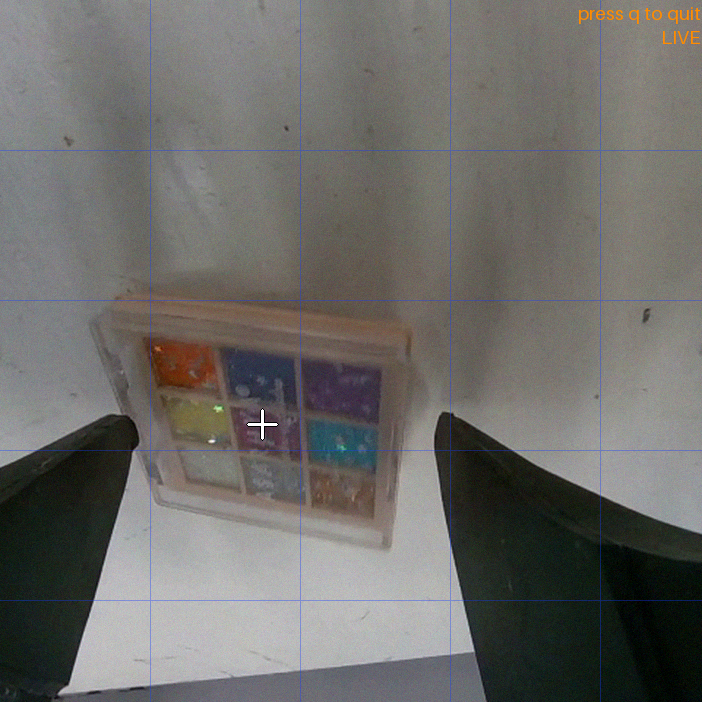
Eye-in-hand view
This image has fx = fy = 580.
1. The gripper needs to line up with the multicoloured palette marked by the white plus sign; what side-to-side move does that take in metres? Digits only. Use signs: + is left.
+0.005
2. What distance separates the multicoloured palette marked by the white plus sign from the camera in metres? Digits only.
0.149
